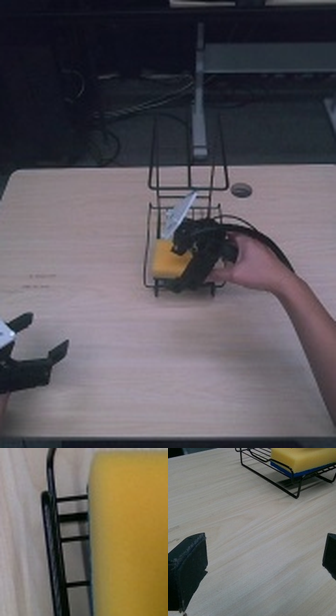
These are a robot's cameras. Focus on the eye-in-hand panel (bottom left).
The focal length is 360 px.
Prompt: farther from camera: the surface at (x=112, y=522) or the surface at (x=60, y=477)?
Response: The surface at (x=60, y=477)

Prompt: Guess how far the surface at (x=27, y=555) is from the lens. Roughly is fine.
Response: 18 cm

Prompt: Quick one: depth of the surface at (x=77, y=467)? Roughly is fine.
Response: 19 cm

